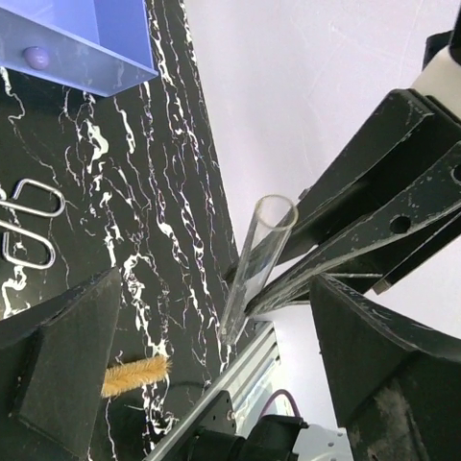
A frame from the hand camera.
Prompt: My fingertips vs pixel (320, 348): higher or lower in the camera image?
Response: higher

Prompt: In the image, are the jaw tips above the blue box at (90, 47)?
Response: no

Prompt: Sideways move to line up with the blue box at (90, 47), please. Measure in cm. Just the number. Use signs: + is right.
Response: -11

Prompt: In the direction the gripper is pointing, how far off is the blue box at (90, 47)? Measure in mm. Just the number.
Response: 240

